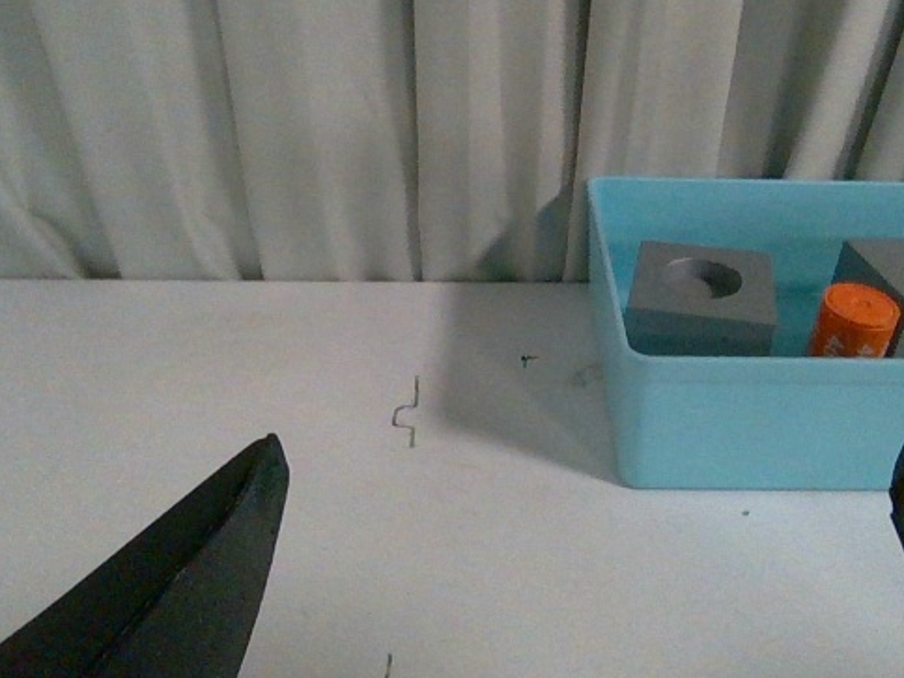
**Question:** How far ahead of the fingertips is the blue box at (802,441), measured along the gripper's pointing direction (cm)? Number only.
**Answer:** 24.0

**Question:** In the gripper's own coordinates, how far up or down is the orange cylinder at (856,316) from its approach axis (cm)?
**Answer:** 16.9 down

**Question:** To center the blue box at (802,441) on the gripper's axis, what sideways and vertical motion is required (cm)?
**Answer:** 15.8 right, 21.3 down

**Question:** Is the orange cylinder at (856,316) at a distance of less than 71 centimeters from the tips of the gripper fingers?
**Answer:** Yes.

